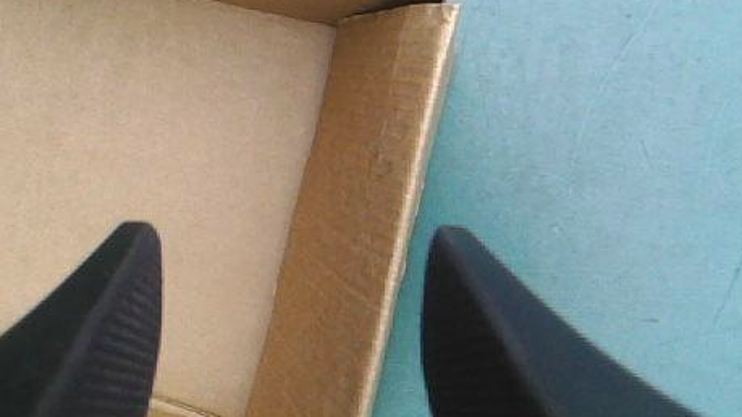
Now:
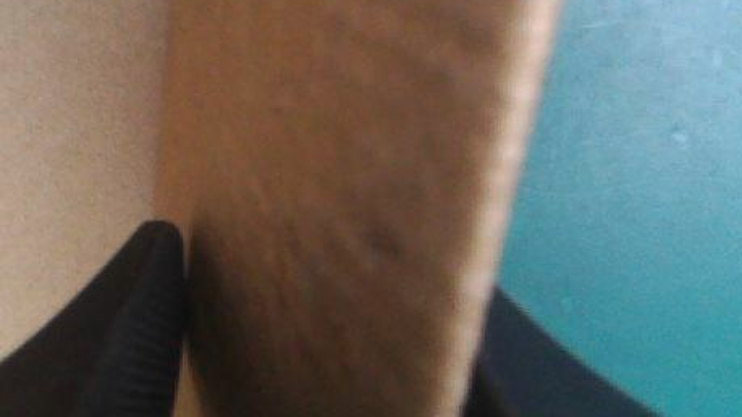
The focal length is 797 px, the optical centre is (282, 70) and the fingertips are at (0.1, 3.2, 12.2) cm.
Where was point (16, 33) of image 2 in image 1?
[241, 148]
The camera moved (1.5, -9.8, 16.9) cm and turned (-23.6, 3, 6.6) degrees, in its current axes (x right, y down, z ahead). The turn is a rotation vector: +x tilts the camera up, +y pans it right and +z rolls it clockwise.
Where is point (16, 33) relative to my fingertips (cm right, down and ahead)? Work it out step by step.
Match in image 1: (241, 148)
Lens distortion: small
Without the rotation = (241, 148) rotated by (23.6, -3, -6.6) degrees = (186, -182)
Shift in y = -182 − 33 = -215 px
Pixels from centre = -182 − 70 = -252 px
Depth = (focal length × move down − pixels from centre × move ahead) / shift = (797 × (-9.8) − (-252) × 16.9) / (-215) = (-7810.6 − (-4258.8)) / (-215) = -3551.8 / (-215) = 16.5 cm
Right of the camera = (x − centre x) × depth / focal length = (16 − 282) × 16.5 / 797 = -5.5 cm
Down from the camera = (y − centre y) × depth / focal length = (33 − 70) × 16.5 / 797 = -0.8 cm
Offset = (right, down, depth) − fingertips = (-5.5, -0.8, 16.5) − (0.1, 3.2, 12.2) = (-5.6, -4.0, 4.3) cm
Between the fingers? no
